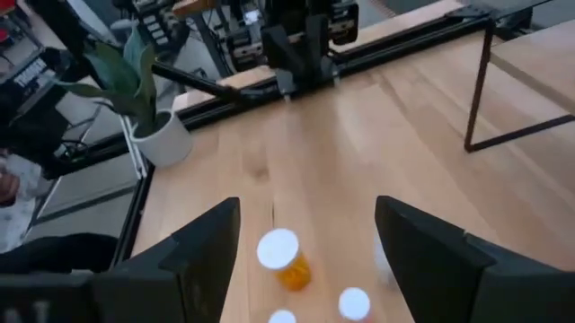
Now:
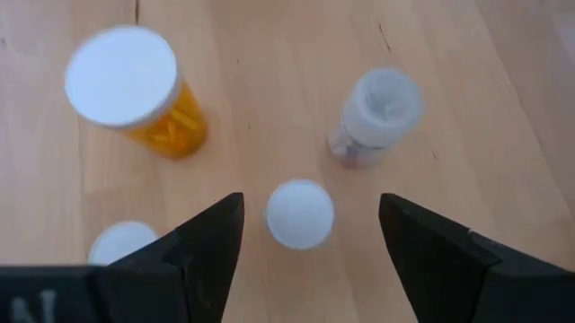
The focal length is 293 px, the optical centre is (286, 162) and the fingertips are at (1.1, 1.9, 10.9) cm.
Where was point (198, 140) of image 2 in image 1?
[306, 280]
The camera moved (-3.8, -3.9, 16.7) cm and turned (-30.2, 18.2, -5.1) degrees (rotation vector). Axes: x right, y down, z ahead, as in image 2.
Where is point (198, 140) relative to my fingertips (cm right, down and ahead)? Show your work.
Same point in image 1: (306, 280)
Lens distortion: small, but the point shifts too little to triangulate reliably
Estimated depth ≈ 17.1 cm
Right of the camera = (x − centre x) × depth / focal length = (198 − 286) × 17.1 / 293 = -5.1 cm
Down from the camera = (y − centre y) × depth / focal length = (140 − 162) × 17.1 / 293 = -1.3 cm
Offset = (right, down, depth) − fingertips = (-5.1, -1.3, 17.1) − (1.1, 1.9, 10.9) = (-6.2, -3.2, 6.2) cm
Is that point where the fingertips would close? no
